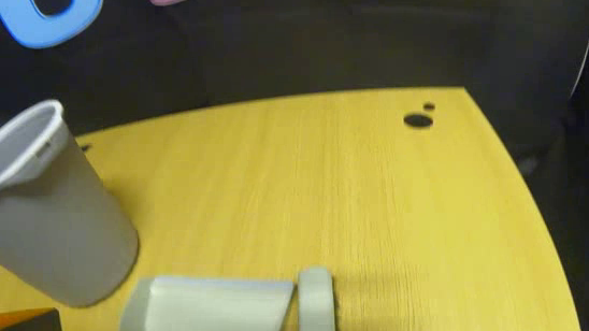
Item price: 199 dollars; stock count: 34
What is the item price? 199 dollars
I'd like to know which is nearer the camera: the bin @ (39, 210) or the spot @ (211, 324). The bin.
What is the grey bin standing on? The grey bin is standing on the yellowish table.
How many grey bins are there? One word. One
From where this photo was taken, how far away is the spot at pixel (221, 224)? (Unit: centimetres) Roughly 47.2 cm.
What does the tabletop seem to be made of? It seems to be made of light wood or a wood-look laminate.
